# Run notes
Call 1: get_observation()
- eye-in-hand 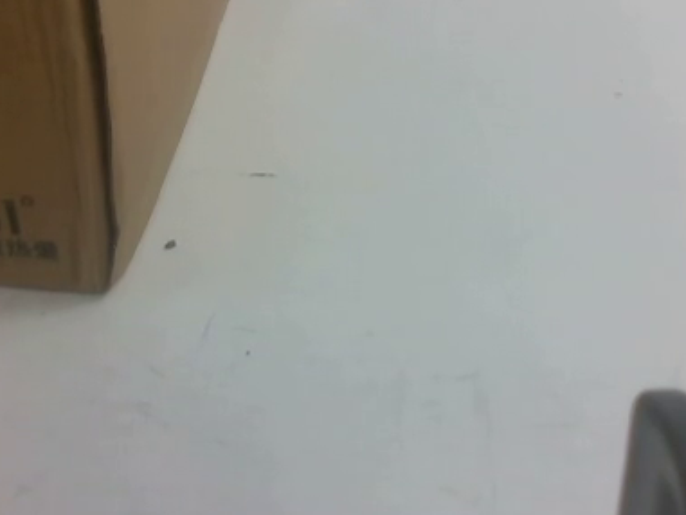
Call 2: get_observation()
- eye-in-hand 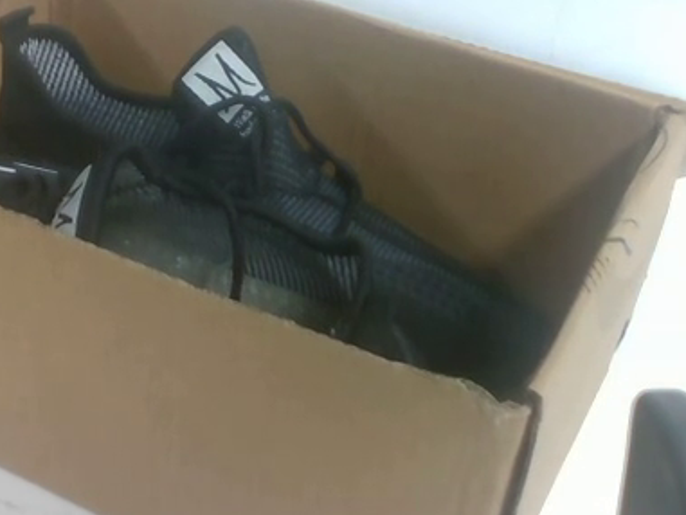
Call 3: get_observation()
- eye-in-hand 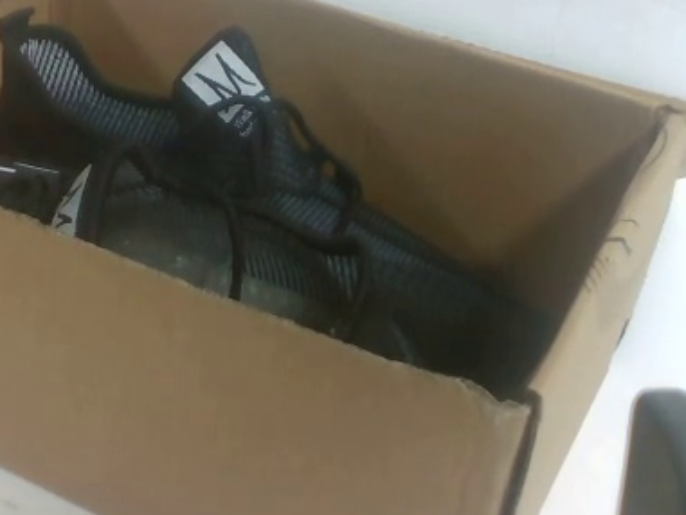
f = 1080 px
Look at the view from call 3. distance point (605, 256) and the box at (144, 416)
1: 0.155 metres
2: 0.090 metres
1: 0.155 metres
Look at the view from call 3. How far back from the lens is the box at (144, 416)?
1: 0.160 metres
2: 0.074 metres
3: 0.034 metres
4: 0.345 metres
4: 0.345 metres
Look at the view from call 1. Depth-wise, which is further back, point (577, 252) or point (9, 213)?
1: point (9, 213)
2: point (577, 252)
2: point (577, 252)
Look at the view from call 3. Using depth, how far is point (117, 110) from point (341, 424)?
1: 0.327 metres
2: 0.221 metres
2: 0.221 metres
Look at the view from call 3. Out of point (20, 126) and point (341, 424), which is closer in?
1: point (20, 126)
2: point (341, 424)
2: point (341, 424)
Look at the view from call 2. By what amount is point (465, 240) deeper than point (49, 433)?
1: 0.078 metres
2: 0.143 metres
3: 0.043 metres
2: 0.143 metres
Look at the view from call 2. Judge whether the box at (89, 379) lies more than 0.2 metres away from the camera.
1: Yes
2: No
1: Yes
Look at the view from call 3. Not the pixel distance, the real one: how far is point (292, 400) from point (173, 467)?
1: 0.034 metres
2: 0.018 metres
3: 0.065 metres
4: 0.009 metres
3: 0.065 metres
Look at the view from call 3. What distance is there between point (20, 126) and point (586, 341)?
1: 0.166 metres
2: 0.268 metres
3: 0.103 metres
2: 0.268 metres
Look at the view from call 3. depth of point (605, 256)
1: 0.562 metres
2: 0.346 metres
2: 0.346 metres
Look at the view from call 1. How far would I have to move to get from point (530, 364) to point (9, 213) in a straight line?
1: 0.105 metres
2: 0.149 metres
2: 0.149 metres
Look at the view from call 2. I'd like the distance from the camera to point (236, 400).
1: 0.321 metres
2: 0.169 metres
1: 0.321 metres
